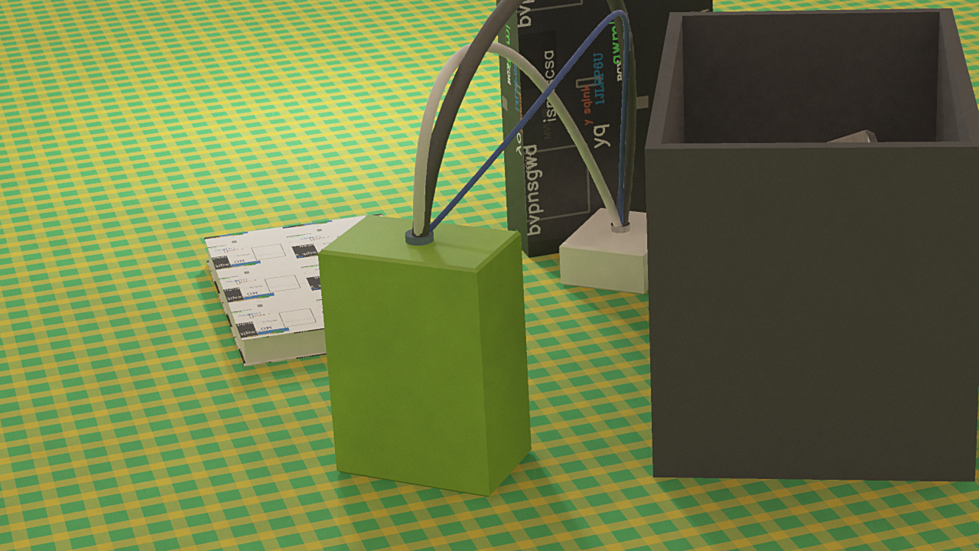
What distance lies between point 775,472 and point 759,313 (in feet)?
0.359

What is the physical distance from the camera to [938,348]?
1.308 m

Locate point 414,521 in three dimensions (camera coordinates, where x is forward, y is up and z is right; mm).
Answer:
(1328, -152, -46)

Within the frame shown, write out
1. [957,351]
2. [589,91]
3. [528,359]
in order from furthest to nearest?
[589,91]
[528,359]
[957,351]

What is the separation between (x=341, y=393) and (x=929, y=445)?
1.211 ft

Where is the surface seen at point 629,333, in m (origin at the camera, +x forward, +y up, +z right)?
(1.575, -0.042, 0.102)

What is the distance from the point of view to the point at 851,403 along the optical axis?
1329 mm

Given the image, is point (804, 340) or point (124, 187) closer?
point (804, 340)

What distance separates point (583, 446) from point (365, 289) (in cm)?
19.0

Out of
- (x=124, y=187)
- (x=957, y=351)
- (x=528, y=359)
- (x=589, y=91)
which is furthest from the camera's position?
(x=124, y=187)

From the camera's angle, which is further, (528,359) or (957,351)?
(528,359)

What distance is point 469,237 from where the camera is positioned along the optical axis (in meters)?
1.341

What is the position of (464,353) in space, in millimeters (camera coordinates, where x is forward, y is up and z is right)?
(1318, -47, -15)

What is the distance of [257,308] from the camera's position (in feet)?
5.246

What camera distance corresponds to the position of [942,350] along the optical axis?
1.308 metres

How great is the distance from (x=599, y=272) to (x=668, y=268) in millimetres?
337

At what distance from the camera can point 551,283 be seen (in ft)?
5.479

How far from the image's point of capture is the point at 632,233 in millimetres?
1664

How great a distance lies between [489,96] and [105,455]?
79.0 cm

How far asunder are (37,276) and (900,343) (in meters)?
0.751

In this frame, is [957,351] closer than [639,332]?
Yes

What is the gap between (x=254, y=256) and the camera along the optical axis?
66.80 inches

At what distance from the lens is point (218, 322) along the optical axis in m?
1.632
